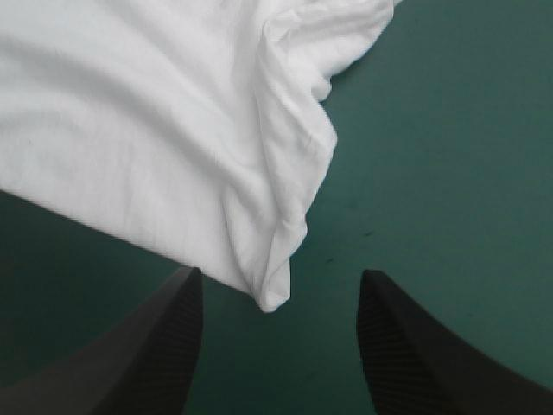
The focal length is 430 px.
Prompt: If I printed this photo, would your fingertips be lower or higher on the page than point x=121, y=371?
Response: In the photo, the fingertips appear higher than point x=121, y=371.

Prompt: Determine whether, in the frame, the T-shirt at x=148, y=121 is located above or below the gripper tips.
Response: The T-shirt at x=148, y=121 appears above the gripper tips in the frame.

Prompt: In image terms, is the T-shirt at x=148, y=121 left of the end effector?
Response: yes

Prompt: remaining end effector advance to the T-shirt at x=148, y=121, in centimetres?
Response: About 18.6 cm, forward only.

